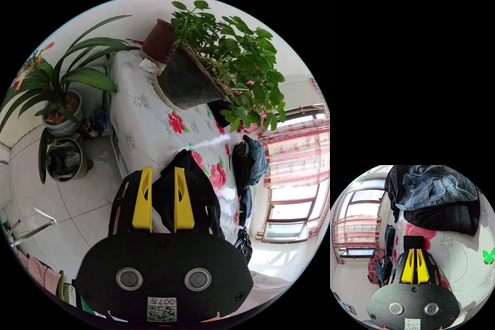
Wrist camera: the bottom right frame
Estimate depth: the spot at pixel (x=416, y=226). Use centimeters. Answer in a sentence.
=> The depth of the spot at pixel (x=416, y=226) is 20.8 cm.
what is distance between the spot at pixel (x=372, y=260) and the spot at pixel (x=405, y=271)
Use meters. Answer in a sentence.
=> The distance from the spot at pixel (x=372, y=260) to the spot at pixel (x=405, y=271) is 1.768 m.
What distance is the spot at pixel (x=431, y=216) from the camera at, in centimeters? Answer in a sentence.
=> From the lens, the spot at pixel (x=431, y=216) is about 11.2 cm away.
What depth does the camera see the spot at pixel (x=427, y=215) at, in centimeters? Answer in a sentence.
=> The spot at pixel (x=427, y=215) sits 12.2 cm from the camera.
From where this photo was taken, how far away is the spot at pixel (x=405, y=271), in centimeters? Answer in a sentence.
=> The depth of the spot at pixel (x=405, y=271) is 6.9 cm.
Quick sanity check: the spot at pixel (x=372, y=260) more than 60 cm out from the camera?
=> yes
